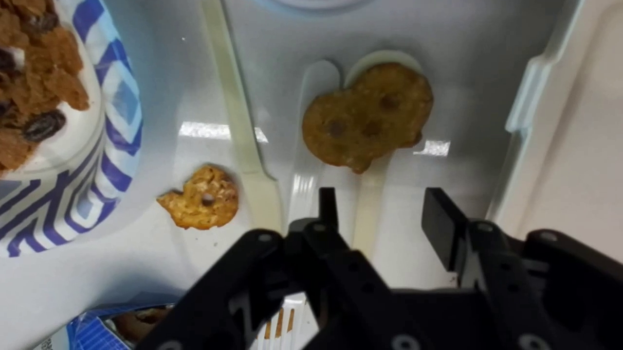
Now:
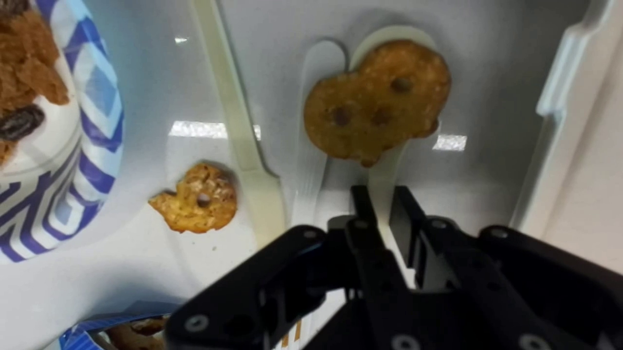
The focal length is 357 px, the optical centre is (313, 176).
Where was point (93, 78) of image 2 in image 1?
[119, 90]
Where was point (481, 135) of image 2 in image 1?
[460, 146]
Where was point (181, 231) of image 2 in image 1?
[186, 227]
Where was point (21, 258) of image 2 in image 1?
[43, 249]
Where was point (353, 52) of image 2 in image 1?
[347, 71]
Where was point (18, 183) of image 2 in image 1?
[38, 181]
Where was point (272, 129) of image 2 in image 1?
[273, 137]
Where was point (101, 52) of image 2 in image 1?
[127, 69]
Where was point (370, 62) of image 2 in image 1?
[363, 81]
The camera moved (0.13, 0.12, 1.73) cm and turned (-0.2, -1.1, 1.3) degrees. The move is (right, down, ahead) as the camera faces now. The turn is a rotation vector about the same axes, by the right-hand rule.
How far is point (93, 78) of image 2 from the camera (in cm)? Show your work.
Match in image 1: (119, 90)
Lens distortion: small
Without the rotation = (119, 90) rotated by (0.2, 1.1, -1.3) degrees = (126, 94)
Disparity in x = 126 - 93 = 33 px
Pixels from centre = 126 - 313 = -187 px
Depth = (focal length · move right - pixels from centre · move ahead) / disparity = (357 · 0.13 - (-187) · 1.73) / 33 = (46.41 - (-323.51)) / 33 = 369.92 / 33 = 11.2 cm
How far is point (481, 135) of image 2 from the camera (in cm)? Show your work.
Match in image 1: (460, 146)
Lens distortion: small
Without the rotation = (460, 146) rotated by (0.2, 1.1, -1.3) degrees = (467, 141)
Disparity in x = 467 - 481 = -14 px
Pixels from centre = 467 - 313 = 154 px
Depth = (focal length · move right - pixels from centre · move ahead) / disparity = (357 · 0.13 - 154 · 1.73) / (-14) = (46.41 - 266.42) / (-14) = -220.01 / (-14) = 15.7 cm
